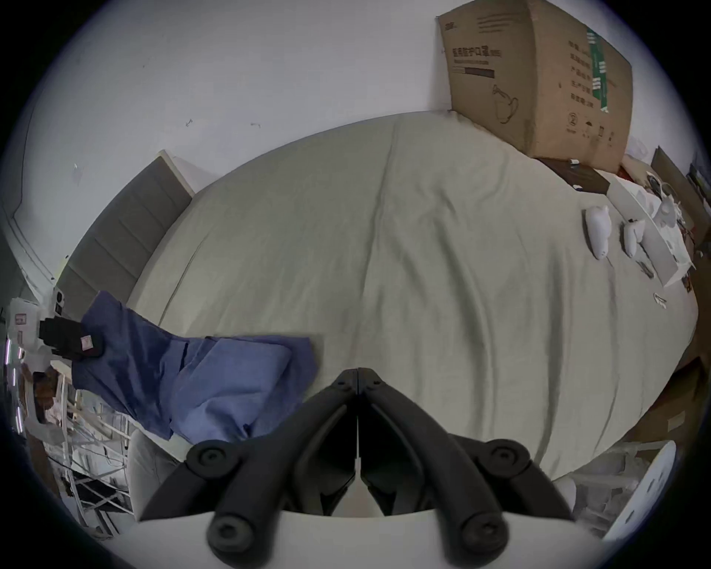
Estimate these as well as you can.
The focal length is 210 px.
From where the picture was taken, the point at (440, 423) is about 151 mm away.
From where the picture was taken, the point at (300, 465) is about 40 mm away.
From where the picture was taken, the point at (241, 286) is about 319 mm away.
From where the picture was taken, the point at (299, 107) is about 707 mm away.
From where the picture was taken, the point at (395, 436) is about 57 mm away.
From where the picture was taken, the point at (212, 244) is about 446 mm away.
